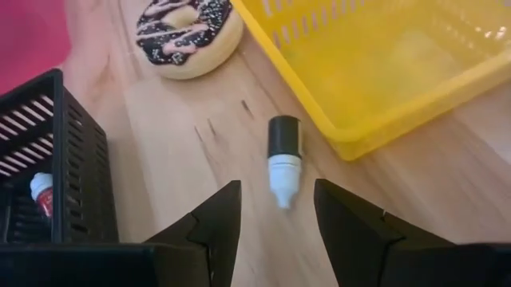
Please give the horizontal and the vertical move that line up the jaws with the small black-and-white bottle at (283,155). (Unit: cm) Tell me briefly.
Roughly 0.3 centimeters right and 0.5 centimeters up.
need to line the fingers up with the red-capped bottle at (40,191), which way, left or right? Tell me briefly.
Left, as far as I can tell.
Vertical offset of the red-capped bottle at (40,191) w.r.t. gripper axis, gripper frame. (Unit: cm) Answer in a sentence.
Shift 2.7 centimeters down to line up.
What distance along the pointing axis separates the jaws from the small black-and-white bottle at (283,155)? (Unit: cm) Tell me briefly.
About 2.7 centimeters, forward only.
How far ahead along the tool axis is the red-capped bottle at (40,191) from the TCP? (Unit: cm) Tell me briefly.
About 4.4 centimeters along the axis.
